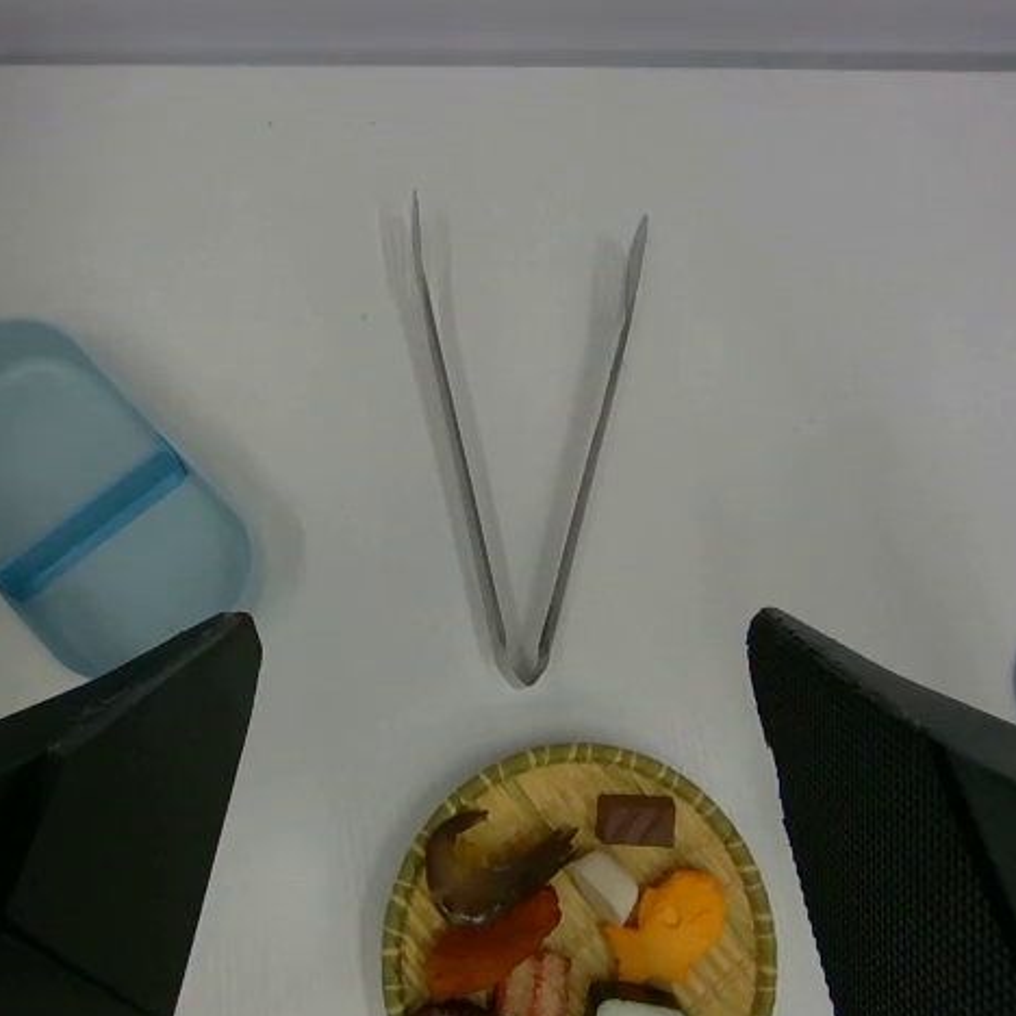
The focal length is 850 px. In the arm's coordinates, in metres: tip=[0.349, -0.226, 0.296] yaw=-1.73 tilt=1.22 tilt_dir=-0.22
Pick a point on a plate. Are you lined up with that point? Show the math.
Plate: pixel (545, 786)
Spot straight below the gripper: (409, 757)
Error right in the image: about 0.064 m
Error up in the image: about -0.013 m
Image right, in the arm's axes = (cos(yaw), sin(yaw)) = (cos(-1.73), sin(-1.73)) = (-0.159, -0.987)
Image up, in the arm's axes = (-sin(yaw), cos(yaw)) = (0.987, -0.159)
Move = error right * image right + error up * image up = 0.064 * (-0.159, -0.987) + (-0.013) * (0.987, -0.159) = (-0.023, -0.061) m
Target = tip + move = (0.349, -0.226) + (-0.023, -0.061) = (0.326, -0.287) m
Distance to move = sqrt((-0.023)^2 + (-0.061)^2) = 0.065 m
Lined up (within 0.02 m)? 0.065 >= 0.02, so no
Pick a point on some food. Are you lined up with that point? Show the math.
Food: pixel (680, 910)
Spot straight below the gripper: (409, 757)
Error right in the image: about 0.122 m
Error up in the image: about -0.066 m
Image right, in the arm's axes = (cos(yaw), sin(yaw)) = (cos(-1.73), sin(-1.73)) = (-0.159, -0.987)
Image up, in the arm's axes = (-sin(yaw), cos(yaw)) = (0.987, -0.159)
Move = error right * image right + error up * image up = 0.122 * (-0.159, -0.987) + (-0.066) * (0.987, -0.159) = (-0.085, -0.110) m
Target = tip + move = (0.349, -0.226) + (-0.085, -0.110) = (0.264, -0.336) m
Distance to move = sqrt((-0.085)^2 + (-0.110)^2) = 0.139 m
Lined up (within 0.02 m)? 0.139 >= 0.02, so no
